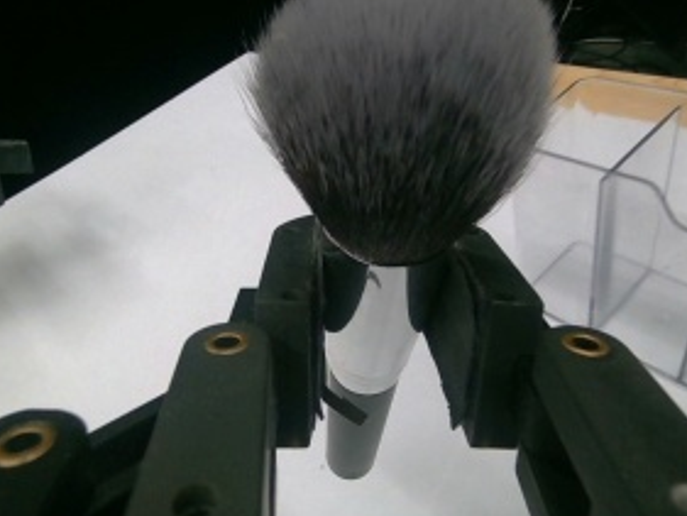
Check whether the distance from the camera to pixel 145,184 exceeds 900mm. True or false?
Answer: false
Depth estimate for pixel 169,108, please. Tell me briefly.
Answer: Its depth is about 603mm.
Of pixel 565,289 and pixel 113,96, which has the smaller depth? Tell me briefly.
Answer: Pixel 565,289, I think.
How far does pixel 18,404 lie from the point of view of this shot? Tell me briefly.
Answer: 324mm or so.
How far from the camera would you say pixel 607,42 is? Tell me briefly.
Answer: That's 1834mm.
